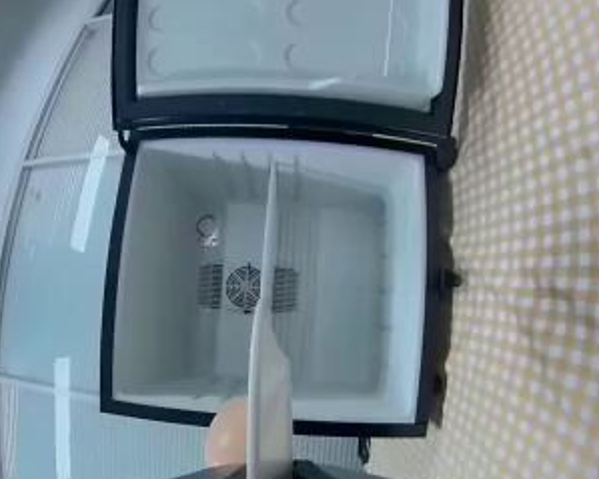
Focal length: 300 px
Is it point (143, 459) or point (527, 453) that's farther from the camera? point (143, 459)
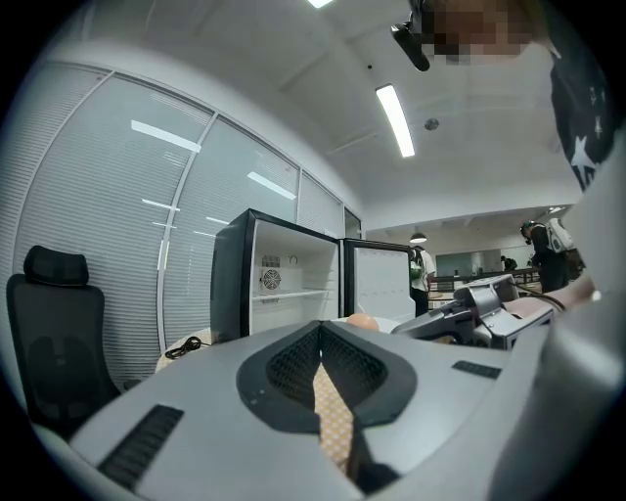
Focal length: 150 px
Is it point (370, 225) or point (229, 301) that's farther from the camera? point (370, 225)
